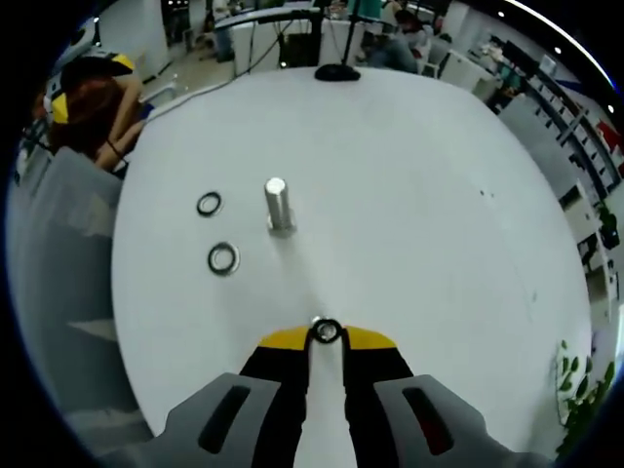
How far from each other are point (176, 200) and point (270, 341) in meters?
0.23

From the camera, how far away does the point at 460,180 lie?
276mm

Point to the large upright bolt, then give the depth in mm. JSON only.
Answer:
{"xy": [277, 205], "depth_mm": 168}

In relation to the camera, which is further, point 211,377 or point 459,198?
point 459,198

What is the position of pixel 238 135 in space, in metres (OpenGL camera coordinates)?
(-0.124, 0.157, -0.274)

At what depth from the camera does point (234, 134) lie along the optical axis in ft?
0.90

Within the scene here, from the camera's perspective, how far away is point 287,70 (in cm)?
39.5

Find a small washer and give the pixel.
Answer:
(325, 331)

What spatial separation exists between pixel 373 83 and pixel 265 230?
457 mm

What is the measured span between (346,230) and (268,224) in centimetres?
8.3

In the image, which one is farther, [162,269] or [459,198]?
[459,198]

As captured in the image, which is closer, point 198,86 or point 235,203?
point 235,203

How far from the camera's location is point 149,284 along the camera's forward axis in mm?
174

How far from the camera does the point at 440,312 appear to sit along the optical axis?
18.9 cm

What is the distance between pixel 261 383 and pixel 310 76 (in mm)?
538

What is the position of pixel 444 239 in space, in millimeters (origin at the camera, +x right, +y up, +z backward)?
(157, -3, -227)

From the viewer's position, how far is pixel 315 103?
322 millimetres

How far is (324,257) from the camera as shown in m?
0.20

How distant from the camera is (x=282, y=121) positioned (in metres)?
0.29
